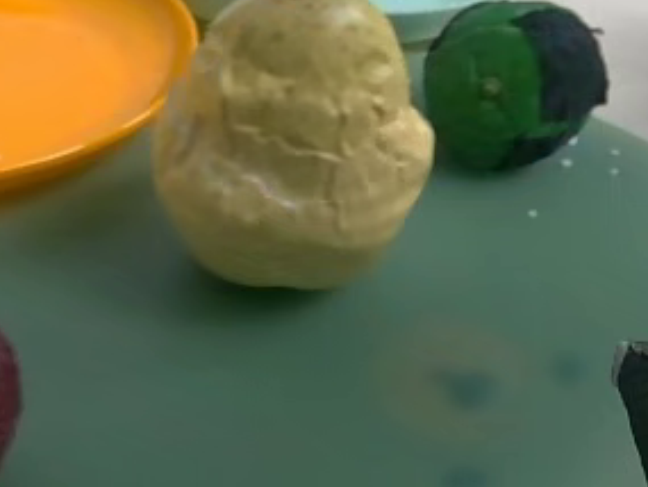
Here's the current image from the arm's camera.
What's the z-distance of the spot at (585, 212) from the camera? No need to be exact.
0.30 m.

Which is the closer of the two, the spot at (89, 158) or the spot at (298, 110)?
The spot at (298, 110).

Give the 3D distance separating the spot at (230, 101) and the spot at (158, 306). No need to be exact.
0.06 m.

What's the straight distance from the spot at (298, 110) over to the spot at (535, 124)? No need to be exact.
0.11 m.

